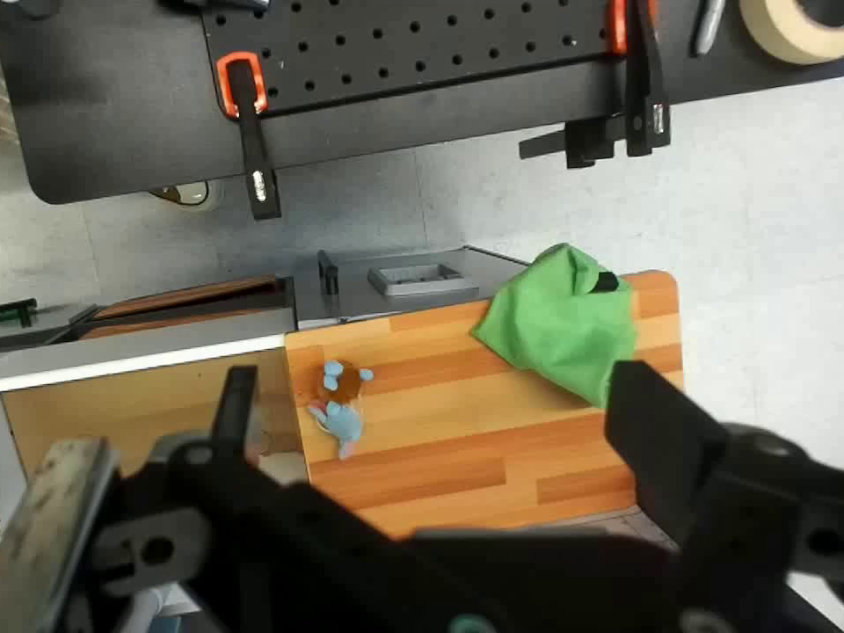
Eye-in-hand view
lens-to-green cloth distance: 59.7 cm
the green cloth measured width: 13.1 cm
